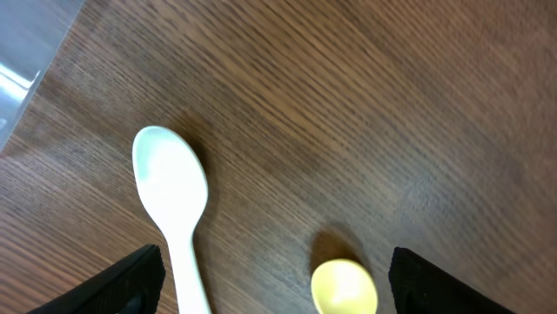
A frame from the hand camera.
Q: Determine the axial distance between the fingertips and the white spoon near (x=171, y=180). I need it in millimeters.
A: Around 40 mm to go.
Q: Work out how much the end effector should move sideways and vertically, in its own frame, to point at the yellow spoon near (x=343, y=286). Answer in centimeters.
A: In the end effector's frame, pointing the fingers straight at the yellow spoon near (x=343, y=286) calls for a shift of 3.7 cm to the right and 5.8 cm down.
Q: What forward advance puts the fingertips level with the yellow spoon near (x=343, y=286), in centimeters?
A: 3.9 cm ahead.
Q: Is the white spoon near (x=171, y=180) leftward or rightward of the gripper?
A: Left, that's it.
